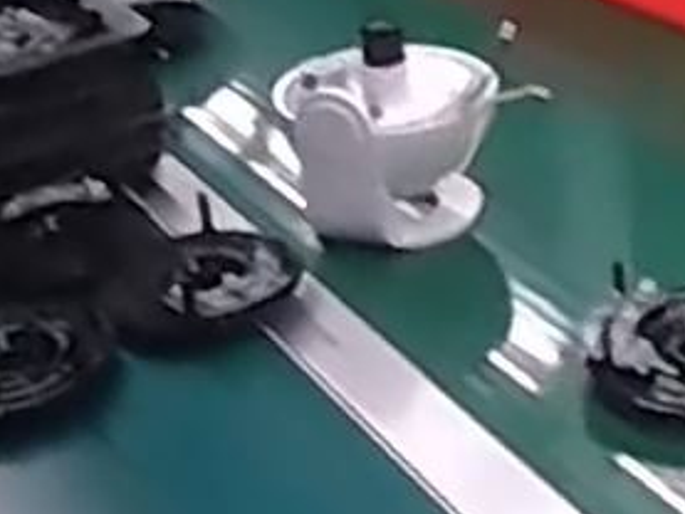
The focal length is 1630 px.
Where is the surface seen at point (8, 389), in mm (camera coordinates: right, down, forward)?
(-159, 63, 768)

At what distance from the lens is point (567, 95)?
1432mm

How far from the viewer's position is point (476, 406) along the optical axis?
2.991 feet

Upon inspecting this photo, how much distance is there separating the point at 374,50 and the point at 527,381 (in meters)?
0.21

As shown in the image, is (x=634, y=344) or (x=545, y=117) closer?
(x=634, y=344)

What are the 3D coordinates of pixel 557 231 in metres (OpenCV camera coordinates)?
(0.193, -0.024, 1.492)

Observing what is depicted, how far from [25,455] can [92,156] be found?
27.2 cm

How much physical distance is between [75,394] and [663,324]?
271 millimetres

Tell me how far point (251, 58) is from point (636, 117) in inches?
14.23

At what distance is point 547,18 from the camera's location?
1.39m

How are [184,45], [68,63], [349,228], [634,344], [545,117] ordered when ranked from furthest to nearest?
[545,117] > [184,45] > [68,63] > [349,228] > [634,344]

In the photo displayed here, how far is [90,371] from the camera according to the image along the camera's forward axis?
2.521 feet

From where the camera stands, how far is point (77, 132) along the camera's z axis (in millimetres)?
960

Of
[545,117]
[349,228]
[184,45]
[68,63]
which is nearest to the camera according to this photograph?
[349,228]

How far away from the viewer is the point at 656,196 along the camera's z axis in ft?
4.87

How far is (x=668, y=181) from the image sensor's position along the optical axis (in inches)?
58.37

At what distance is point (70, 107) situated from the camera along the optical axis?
960 millimetres

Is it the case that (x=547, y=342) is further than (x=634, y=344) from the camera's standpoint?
Yes

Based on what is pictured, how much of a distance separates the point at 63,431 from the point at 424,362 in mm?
230

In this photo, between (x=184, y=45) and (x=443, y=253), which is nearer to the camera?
(x=443, y=253)

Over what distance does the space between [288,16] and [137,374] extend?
62.0 centimetres

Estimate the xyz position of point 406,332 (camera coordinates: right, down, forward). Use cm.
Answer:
(3.5, 4.1, 89.7)

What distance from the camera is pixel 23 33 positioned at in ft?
3.34
